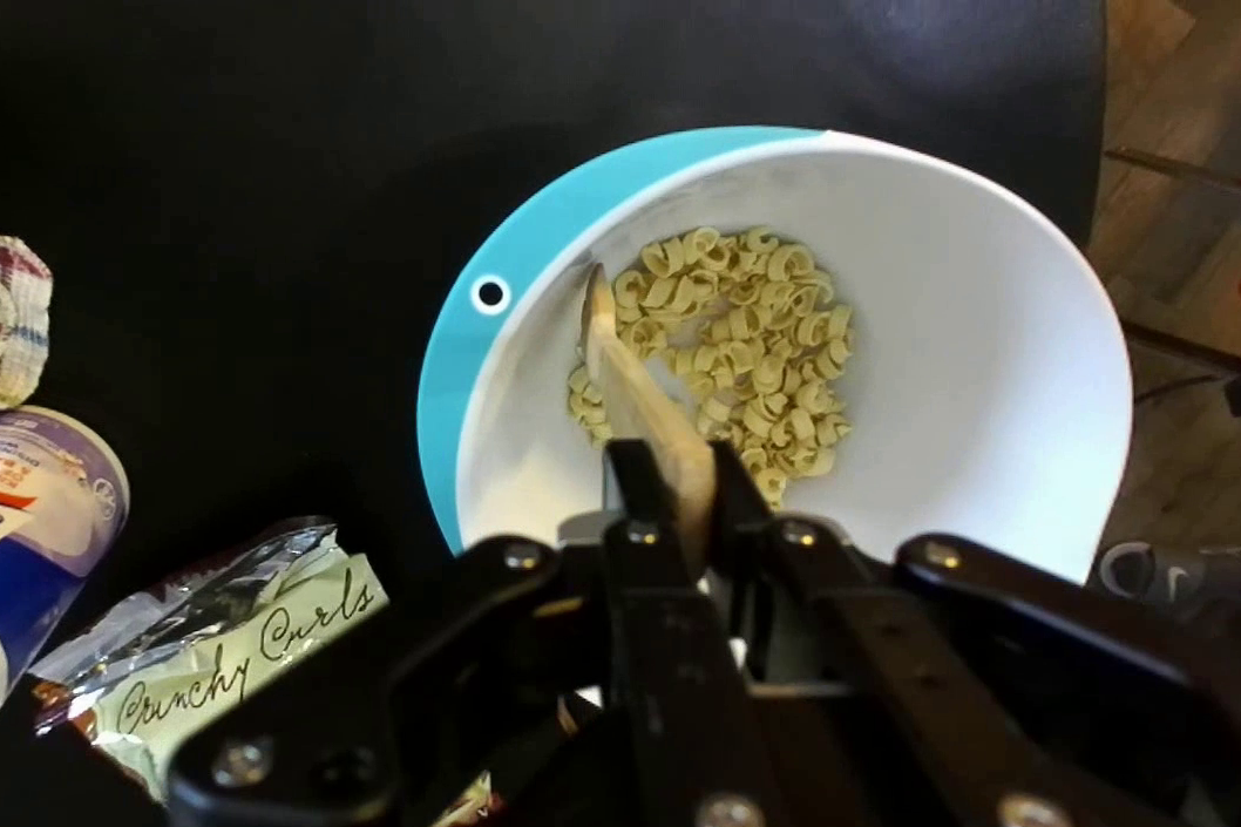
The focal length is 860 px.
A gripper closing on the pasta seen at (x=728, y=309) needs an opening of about 10 centimeters.
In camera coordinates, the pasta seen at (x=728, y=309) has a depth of 49 centimeters.
